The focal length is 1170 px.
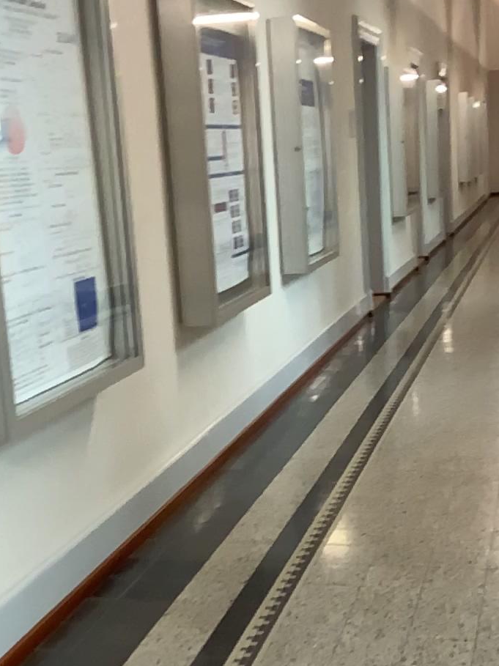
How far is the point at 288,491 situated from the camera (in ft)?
16.3

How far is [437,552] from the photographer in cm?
413

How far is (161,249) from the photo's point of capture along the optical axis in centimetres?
472

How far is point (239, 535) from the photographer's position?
14.6 feet

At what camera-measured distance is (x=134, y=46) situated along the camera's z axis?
179 inches

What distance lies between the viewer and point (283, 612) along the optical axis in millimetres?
3685

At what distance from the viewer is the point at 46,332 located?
11.8 feet

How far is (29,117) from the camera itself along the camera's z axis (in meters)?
3.54

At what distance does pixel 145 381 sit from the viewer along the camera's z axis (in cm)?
449
